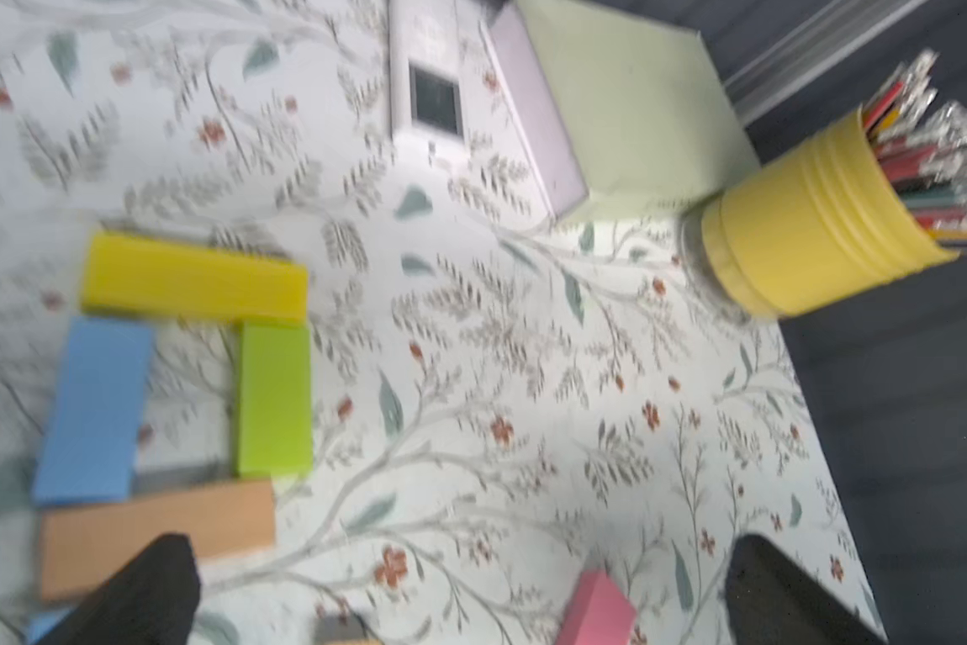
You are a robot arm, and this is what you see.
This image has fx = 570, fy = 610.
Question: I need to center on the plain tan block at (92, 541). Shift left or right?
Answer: Left

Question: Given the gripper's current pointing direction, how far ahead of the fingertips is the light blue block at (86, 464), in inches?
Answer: 3.2 inches

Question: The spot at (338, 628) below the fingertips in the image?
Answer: Yes

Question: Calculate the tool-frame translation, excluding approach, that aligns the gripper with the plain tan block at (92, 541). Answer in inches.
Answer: 4.8 inches left; 3.3 inches down

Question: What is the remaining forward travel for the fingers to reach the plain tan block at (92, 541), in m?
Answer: 0.065 metres

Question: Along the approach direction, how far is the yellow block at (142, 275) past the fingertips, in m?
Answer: 0.140 metres

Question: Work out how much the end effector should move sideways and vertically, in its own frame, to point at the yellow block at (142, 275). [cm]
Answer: 13.0 centimetres left; 3.0 centimetres down

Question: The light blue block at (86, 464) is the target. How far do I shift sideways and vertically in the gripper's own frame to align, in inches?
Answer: 5.1 inches left; 2.6 inches down

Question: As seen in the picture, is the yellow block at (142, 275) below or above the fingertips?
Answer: Above

